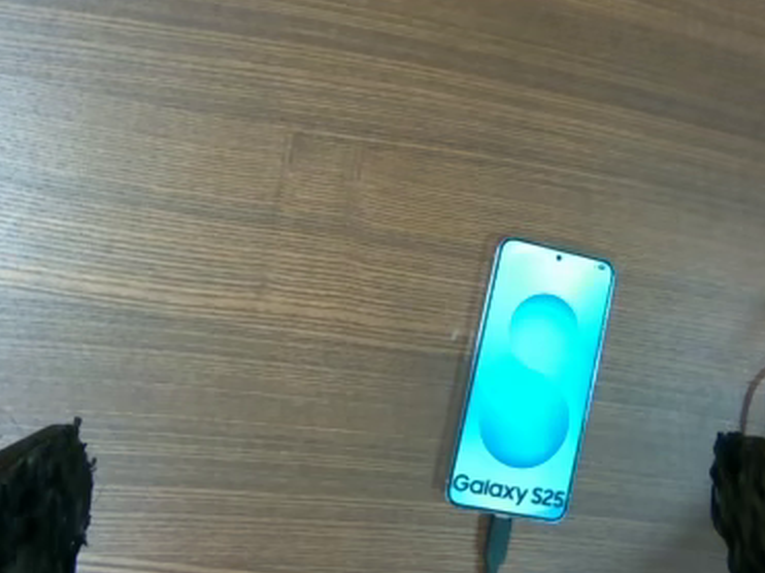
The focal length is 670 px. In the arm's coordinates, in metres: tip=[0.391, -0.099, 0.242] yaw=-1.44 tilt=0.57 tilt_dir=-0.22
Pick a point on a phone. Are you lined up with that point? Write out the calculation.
Phone: pixel (551, 283)
Spot straight below the gripper: (303, 332)
Error right in the picture ≈ 0.134 m
Error up in the picture ≈ 0.026 m
Picture right, in the arm's axes = (cos(yaw), sin(yaw)) = (cos(-1.44), sin(-1.44)) = (0.130, -0.991)
Picture up, in the arm's axes = (-sin(yaw), cos(yaw)) = (0.991, 0.130)
Move = error right · picture right + error up · picture up = 0.134 · (0.130, -0.991) + 0.026 · (0.991, 0.130) = (0.043, -0.129) m
Goal = tip + move = (0.391, -0.099) + (0.043, -0.129) = (0.434, -0.228) m
Distance to move = √(0.043² + (-0.129)²) = 0.136 m
Lined up (within 0.02 m)? 0.136 ≥ 0.02, so no
